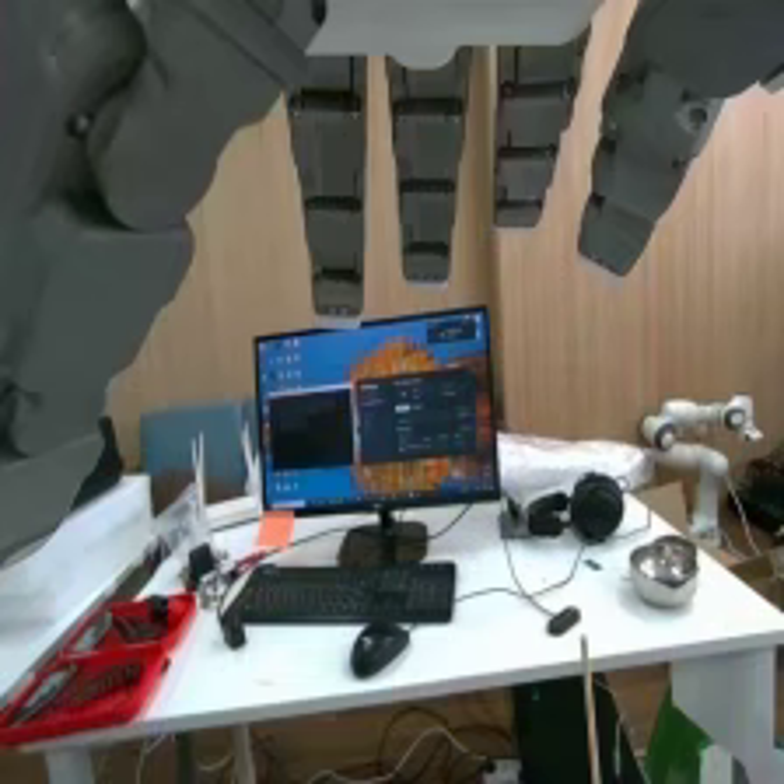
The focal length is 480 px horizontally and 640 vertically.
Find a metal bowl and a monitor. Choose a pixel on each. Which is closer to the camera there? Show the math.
Metal bowl: pixel (666, 572), depth ≈ 80.7 cm
Monitor: pixel (383, 418), depth ≈ 108.7 cm
Comparison: 80.7 < 108.7
Closer: metal bowl
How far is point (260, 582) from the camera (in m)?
1.010
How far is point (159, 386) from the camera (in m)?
2.733
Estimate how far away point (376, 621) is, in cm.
85.5
